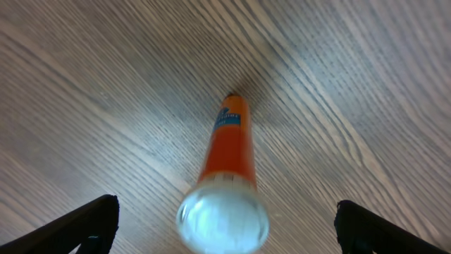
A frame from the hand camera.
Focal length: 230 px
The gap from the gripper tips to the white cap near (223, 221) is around 1.4 cm.
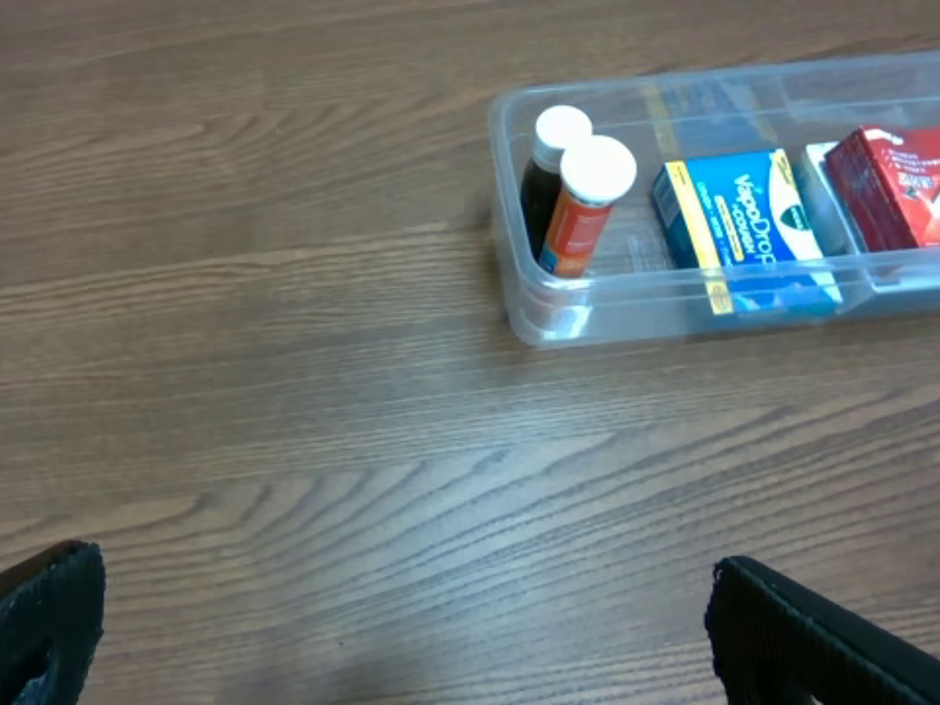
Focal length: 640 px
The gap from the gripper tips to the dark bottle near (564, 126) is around 29.3 cm.
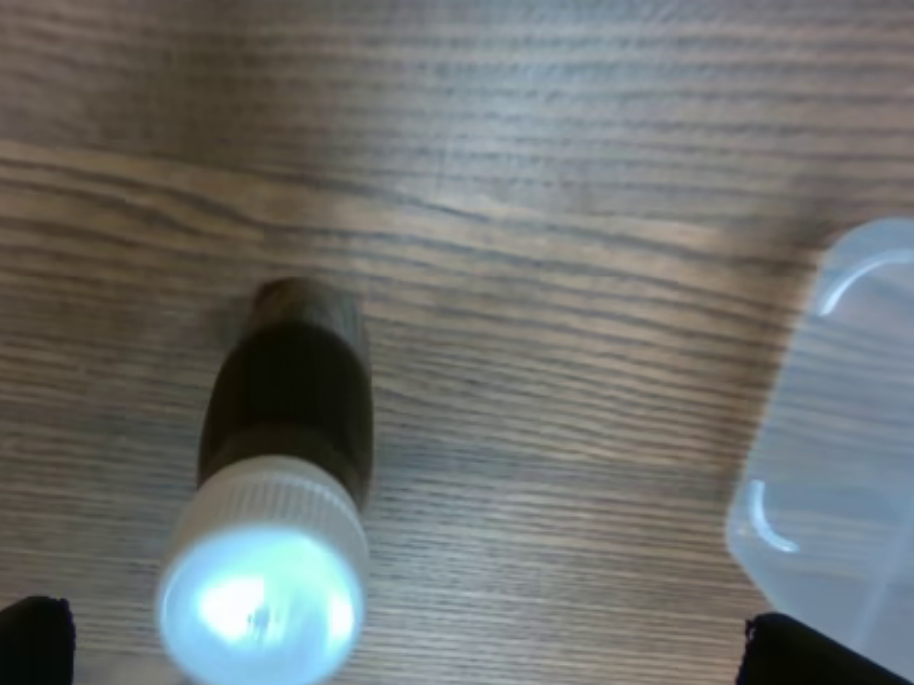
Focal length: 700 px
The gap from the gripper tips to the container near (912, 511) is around 21.5 cm.
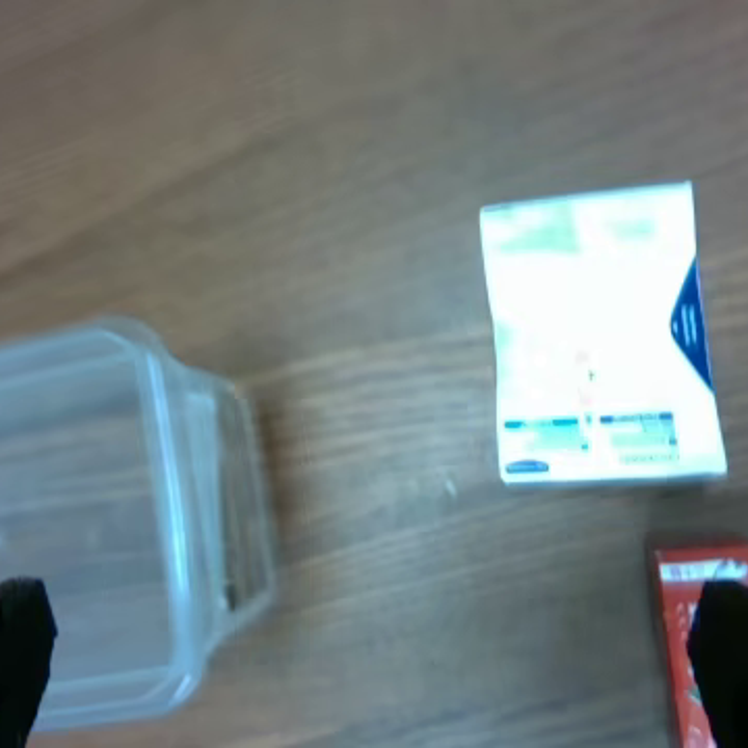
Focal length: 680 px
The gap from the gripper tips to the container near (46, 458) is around 30.5 cm.
